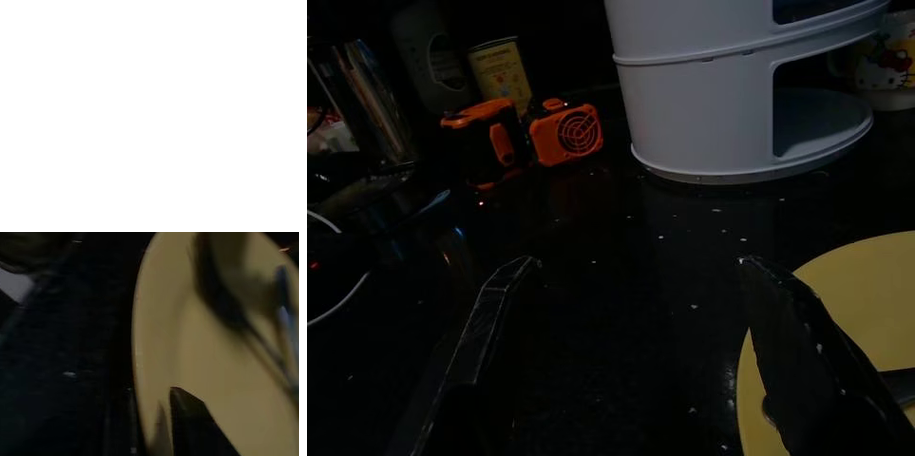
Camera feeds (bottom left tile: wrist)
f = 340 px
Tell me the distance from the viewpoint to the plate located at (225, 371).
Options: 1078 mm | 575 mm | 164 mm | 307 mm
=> 164 mm
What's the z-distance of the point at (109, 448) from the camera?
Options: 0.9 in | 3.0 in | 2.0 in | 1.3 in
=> 3.0 in
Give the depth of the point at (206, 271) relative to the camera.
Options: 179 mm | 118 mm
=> 179 mm
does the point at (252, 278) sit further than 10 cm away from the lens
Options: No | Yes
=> Yes
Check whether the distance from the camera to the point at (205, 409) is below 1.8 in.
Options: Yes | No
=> No
